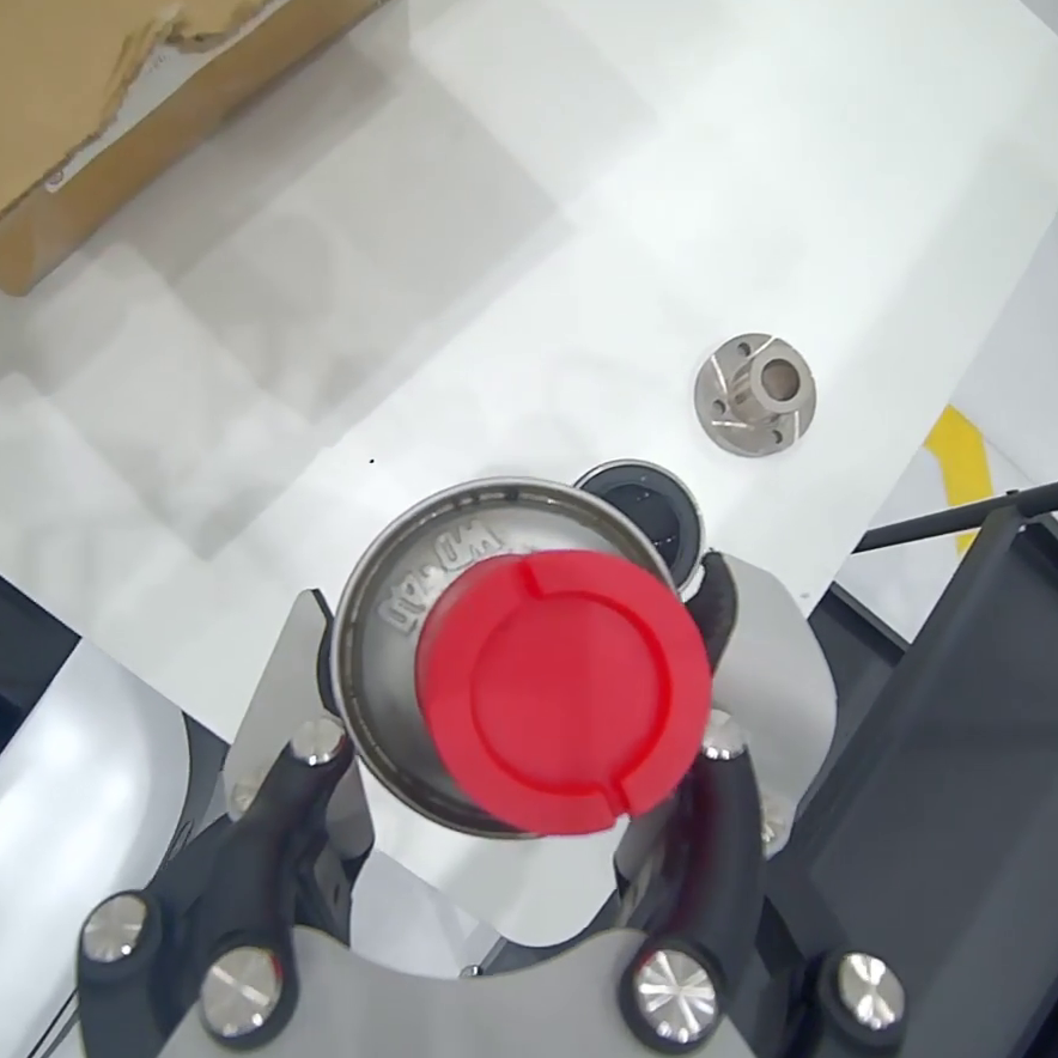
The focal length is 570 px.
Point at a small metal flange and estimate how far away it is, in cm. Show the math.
Position in the image: (754, 390)
Edges: (712, 354), (798, 439)
Apparent size = √((798 - 712)² + (439 - 354)²) = 121 px
Actual size ≈ 5.5 cm
Depth = focal length × actual size / apparent size = 570 × 5.5 / 121 = 25.9 cm
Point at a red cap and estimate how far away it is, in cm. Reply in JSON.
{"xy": [561, 688], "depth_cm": 7.2}
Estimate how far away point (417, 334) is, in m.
0.25
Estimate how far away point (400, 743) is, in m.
0.10
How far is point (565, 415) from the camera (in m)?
0.26
